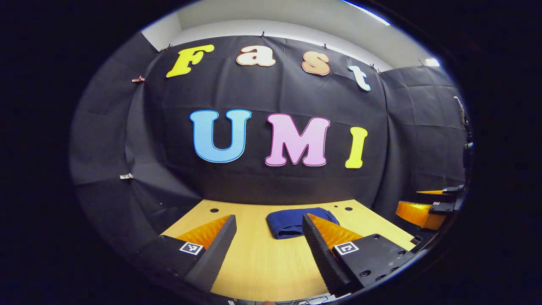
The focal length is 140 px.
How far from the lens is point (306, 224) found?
0.126 meters

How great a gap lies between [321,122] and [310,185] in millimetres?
436

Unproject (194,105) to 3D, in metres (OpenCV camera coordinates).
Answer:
(-0.437, -0.324, 0.647)

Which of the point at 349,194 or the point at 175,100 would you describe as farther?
the point at 349,194

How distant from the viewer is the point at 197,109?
651 mm

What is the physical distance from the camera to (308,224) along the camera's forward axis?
0.396ft

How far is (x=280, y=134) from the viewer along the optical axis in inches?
27.85

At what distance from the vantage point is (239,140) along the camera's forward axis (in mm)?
698

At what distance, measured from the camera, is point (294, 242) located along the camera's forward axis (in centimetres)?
47.7

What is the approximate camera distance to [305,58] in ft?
2.101

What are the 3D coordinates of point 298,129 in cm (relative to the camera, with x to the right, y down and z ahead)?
(15.2, -15.6, 71.3)

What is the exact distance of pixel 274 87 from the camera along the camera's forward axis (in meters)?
0.669

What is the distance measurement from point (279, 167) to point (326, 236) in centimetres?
66.2

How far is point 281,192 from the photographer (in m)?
0.801

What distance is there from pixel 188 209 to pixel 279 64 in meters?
1.231

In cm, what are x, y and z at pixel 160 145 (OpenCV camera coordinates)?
(-69.9, -6.7, 65.1)

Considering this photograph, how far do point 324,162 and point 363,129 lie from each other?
403 millimetres

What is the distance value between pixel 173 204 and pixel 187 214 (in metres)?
0.196

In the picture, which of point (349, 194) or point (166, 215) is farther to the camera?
point (349, 194)

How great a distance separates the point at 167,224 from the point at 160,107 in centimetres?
87.0
